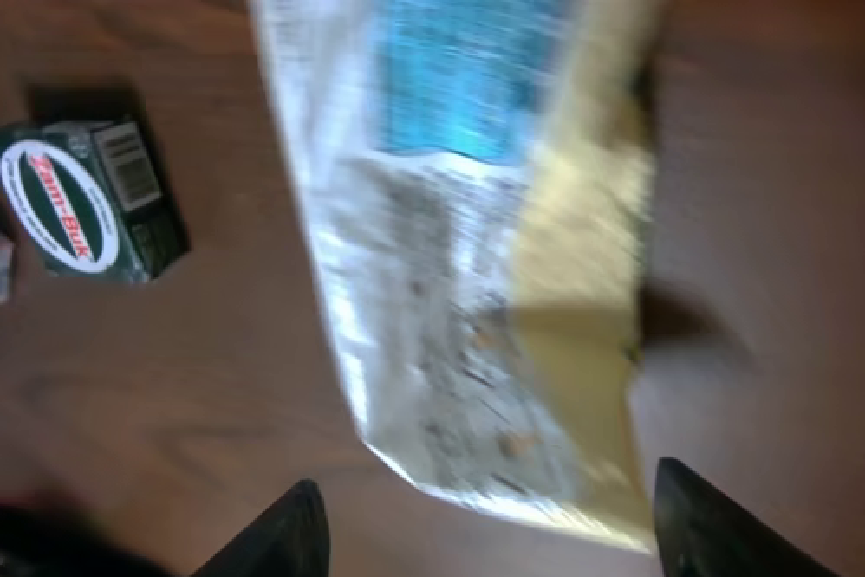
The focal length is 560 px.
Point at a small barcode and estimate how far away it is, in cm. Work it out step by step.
Location: (125, 156)
Edges: (114, 129), (144, 204)
Apparent size = sqrt((144 - 114)^2 + (204 - 129)^2) = 81 px
True size: about 2.9 cm
Depth = focal length * true size / apparent size = 560 * 2.9 / 81 = 20.0 cm
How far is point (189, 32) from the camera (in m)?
0.192
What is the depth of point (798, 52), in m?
0.138
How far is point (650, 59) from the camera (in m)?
0.149
